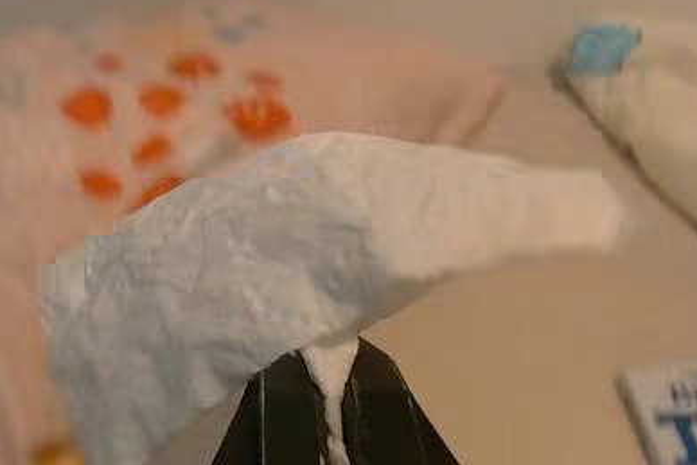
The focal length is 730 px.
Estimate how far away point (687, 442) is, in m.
0.382
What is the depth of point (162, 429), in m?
0.118
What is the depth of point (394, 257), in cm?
9.4
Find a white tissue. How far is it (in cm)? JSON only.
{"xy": [266, 259], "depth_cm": 10.8}
